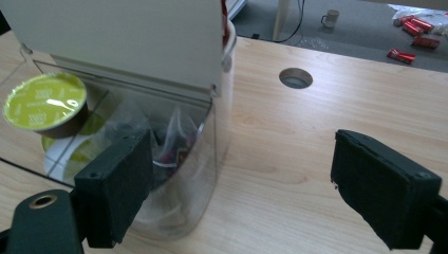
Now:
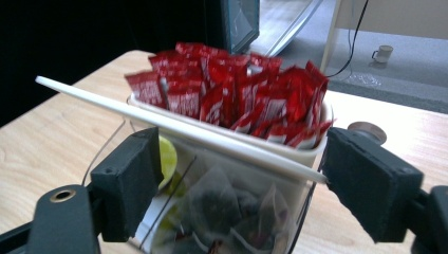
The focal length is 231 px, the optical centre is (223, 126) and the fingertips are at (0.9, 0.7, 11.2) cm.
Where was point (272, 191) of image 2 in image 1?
[176, 112]
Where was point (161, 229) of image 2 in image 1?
[71, 162]
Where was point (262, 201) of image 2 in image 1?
[169, 124]
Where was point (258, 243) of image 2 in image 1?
[164, 160]
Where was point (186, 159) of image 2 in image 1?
[97, 94]
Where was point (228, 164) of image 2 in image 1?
[139, 95]
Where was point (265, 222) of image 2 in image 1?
[172, 142]
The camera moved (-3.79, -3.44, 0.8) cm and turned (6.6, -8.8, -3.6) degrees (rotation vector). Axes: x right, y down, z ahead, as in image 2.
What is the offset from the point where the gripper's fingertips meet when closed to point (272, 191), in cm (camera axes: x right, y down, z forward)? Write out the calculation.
Same point in image 1: (176, 112)
Lens distortion: small
Corrected for the turn = (176, 112) rotated by (-6.6, 8.8, 3.6) degrees = (212, 137)
Parallax in x = 212 - 272 = -60 px
Pixels from centre = 212 - 223 = -11 px
Depth = (focal length * move right - pixels from centre * move ahead) / parallax = (231 * (-3.79) - (-11) * 0.8) / (-60) = (-875.49 - (-8.8)) / (-60) = -866.69 / (-60) = 14.4 cm
Right of the camera = (x - centre x) * depth / focal length = (272 - 223) * 14.4 / 231 = 3.1 cm
Down from the camera = (y - centre y) * depth / focal length = (191 - 126) * 14.4 / 231 = 4.1 cm
Offset = (right, down, depth) - fingertips = (3.1, 4.1, 14.4) - (0.9, 0.7, 11.2) = (2.2, 3.4, 3.2) cm
Between the fingers? no
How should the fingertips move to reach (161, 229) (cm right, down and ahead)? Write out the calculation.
Same point in image 1: (71, 162)
Lens distortion: small
Corrected for the turn = (71, 162) rotated by (-6.6, 8.8, 3.6) degrees = (112, 178)
Parallax in y = 178 - 229 = -51 px
Pixels from centre = 178 - 126 = 52 px
Depth = (focal length * move down - pixels from centre * move ahead) / parallax = (231 * (-3.44) - 52 * 0.8) / (-51) = (-794.64 - 41.6) / (-51) = -836.24 / (-51) = 16.4 cm
Right of the camera = (x - centre x) * depth / focal length = (161 - 223) * 16.4 / 231 = -4.4 cm
Down from the camera = (y - centre y) * depth / focal length = (229 - 126) * 16.4 / 231 = 7.3 cm
Offset = (right, down, depth) - fingertips = (-4.4, 7.3, 16.4) - (0.9, 0.7, 11.2) = (-5.3, 6.6, 5.2) cm
Between the fingers? no
